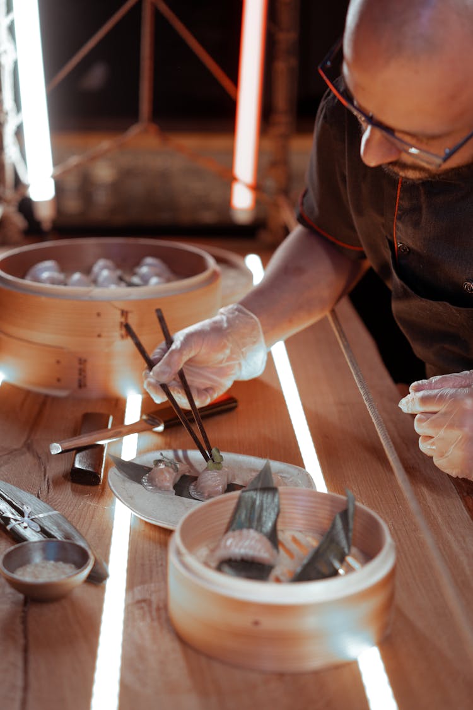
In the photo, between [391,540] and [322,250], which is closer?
[391,540]

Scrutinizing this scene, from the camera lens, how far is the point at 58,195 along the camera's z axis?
5.70 metres

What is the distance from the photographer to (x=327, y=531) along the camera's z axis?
116 cm

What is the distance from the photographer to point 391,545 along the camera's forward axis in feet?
3.48

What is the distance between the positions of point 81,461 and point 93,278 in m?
0.86

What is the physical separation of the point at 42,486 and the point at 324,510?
591mm

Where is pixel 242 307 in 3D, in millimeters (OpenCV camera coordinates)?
(14, -116, 1876)

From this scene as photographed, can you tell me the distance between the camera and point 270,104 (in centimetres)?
608

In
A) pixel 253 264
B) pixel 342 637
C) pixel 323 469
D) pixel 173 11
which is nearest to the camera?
pixel 342 637

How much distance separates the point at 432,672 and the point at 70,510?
687mm

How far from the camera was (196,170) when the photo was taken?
6.22 metres

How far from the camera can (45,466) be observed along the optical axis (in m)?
1.57

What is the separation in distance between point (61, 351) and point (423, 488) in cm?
93

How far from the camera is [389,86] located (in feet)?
4.04

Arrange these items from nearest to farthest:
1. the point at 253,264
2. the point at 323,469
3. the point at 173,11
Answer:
the point at 323,469 → the point at 253,264 → the point at 173,11

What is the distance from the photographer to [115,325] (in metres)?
1.90

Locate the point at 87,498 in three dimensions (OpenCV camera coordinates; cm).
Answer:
(-28, 27, 145)

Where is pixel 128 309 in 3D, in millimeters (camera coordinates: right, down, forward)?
(-262, -111, 1894)

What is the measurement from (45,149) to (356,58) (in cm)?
212

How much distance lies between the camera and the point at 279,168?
12.3 ft

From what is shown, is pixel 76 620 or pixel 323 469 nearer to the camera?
pixel 76 620

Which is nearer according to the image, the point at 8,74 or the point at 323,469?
the point at 323,469

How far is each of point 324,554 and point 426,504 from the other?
16.2 inches
